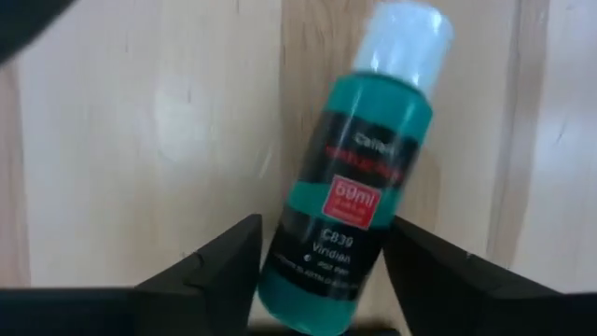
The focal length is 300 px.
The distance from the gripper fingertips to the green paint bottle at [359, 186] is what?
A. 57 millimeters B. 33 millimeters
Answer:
B.
